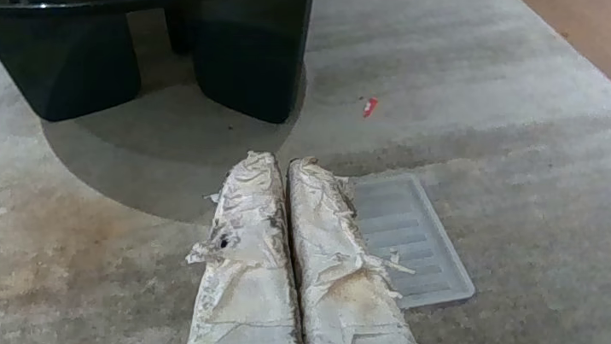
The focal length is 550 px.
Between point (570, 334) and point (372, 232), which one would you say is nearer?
point (570, 334)

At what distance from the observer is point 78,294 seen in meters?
0.839

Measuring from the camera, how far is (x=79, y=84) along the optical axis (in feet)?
3.690

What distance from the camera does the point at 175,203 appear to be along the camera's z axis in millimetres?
989

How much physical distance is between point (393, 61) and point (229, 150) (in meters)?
0.474

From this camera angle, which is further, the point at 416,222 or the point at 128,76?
the point at 128,76

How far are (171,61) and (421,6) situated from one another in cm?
67.5

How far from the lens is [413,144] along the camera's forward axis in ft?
3.648

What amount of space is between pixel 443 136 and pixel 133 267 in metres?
0.648

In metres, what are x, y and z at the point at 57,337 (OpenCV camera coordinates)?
(-0.378, 0.252, 0.781)

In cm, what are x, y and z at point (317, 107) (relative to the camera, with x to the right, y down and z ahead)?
(2.0, -13.5, 119.8)

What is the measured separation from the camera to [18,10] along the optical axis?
643 millimetres

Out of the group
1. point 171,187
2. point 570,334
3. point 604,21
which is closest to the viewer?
point 570,334

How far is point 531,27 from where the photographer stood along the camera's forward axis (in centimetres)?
144.0

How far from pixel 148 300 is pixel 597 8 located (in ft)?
4.383

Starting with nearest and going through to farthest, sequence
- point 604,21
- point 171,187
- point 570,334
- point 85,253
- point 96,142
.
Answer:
point 570,334 < point 85,253 < point 171,187 < point 96,142 < point 604,21

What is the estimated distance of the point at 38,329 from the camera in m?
0.792

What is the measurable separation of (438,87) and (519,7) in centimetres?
43.5

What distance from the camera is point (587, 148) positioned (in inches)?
43.60

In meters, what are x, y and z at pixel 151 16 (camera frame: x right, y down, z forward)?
(-0.418, -0.417, 1.462)

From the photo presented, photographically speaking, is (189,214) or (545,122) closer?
(189,214)

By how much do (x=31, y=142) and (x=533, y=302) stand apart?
996mm

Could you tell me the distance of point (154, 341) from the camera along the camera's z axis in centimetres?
78.2
